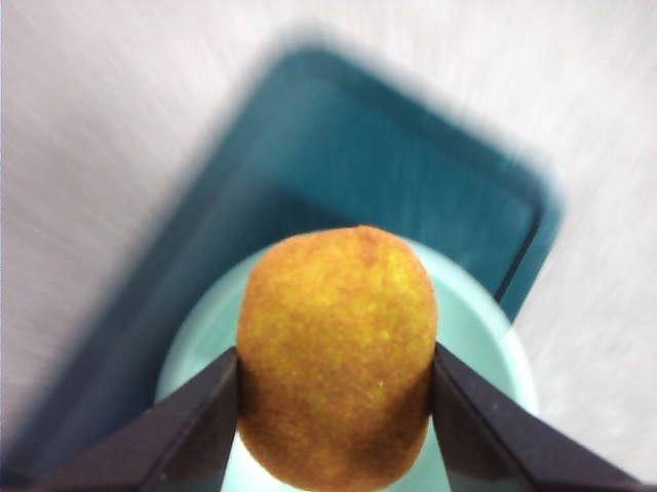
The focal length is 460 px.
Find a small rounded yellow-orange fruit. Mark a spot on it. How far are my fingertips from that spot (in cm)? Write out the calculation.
Where the fingertips would meet: at (339, 358), depth ≈ 12.3 cm
Small rounded yellow-orange fruit: at (339, 317), depth ≈ 10.9 cm
Ahead = object depth - fingertip depth = 10.9 - 12.3 = -1.4 cm
Right of the fingertips ≈ 0.0 cm
Down from the fingertips ≈ -1.3 cm
Distance = √(ahead² + right² + down²) = √((-1.4)² + 0.0² + (-1.3)²) = 1.9 cm
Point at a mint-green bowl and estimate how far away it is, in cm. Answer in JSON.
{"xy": [475, 330], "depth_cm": 17.1}
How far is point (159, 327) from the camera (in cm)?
21.4
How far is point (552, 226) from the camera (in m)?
0.237
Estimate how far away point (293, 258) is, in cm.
12.1
